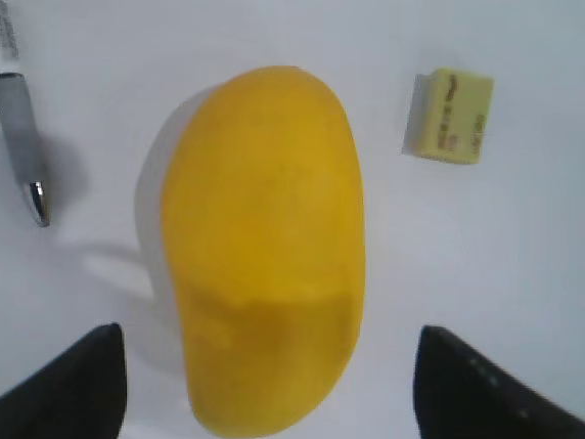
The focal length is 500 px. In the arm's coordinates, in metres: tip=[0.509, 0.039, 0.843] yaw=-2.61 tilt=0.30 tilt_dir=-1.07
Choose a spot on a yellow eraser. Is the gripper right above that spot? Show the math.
Yellow eraser: pixel (451, 115)
Going straight down, the gripper lands at: (267, 345)
Error right in the image ≈ 0.067 m
Error up in the image ≈ 0.072 m
Image right, in the arm's axes = (cos(yaw), sin(yaw)) = (cos(-2.61), sin(-2.61)) = (-0.862, -0.507)
Image up, in the arm's axes = (-sin(yaw), cos(yaw)) = (0.507, -0.862)
Move = error right * image right + error up * image up = 0.067 * (-0.862, -0.507) + 0.072 * (0.507, -0.862) = (-0.021, -0.096) m
New position = tip + move = (0.509, 0.039) + (-0.021, -0.096) = (0.488, -0.057) m
Distance to move = sqrt((-0.021)^2 + (-0.096)^2) = 0.098 m
Lined up (within 0.02 m)? 0.098 >= 0.02, so no
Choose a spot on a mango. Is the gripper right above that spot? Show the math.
Mango: pixel (263, 245)
Going straight down, the gripper lands at: (267, 345)
Error right in the image ≈ -0.002 m
Error up in the image ≈ 0.029 m
Image right, in the arm's axes = (cos(yaw), sin(yaw)) = (cos(-2.61), sin(-2.61)) = (-0.862, -0.507)
Image up, in the arm's axes = (-sin(yaw), cos(yaw)) = (0.507, -0.862)
Move = error right * image right + error up * image up = -0.002 * (-0.862, -0.507) + 0.029 * (0.507, -0.862) = (0.016, -0.024) m
New position = tip + move = (0.509, 0.039) + (0.016, -0.024) = (0.525, 0.015) m
Distance to move = sqrt(0.016^2 + (-0.024)^2) = 0.029 m
Lined up (within 0.02 m)? 0.029 >= 0.02, so no
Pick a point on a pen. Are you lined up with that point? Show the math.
Pen: pixel (14, 112)
Going straight down, the gripper lands at: (267, 345)
Error right in the image ≈ -0.088 m
Error up in the image ≈ 0.071 m
Image right, in the arm's axes = (cos(yaw), sin(yaw)) = (cos(-2.61), sin(-2.61)) = (-0.862, -0.507)
Image up, in the arm's axes = (-sin(yaw), cos(yaw)) = (0.507, -0.862)
Move = error right * image right + error up * image up = -0.088 * (-0.862, -0.507) + 0.071 * (0.507, -0.862) = (0.112, -0.017) m
New position = tip + move = (0.509, 0.039) + (0.112, -0.017) = (0.621, 0.022) m
Distance to move = sqrt(0.112^2 + (-0.017)^2) = 0.113 m
Lined up (within 0.02 m)? 0.113 >= 0.02, so no
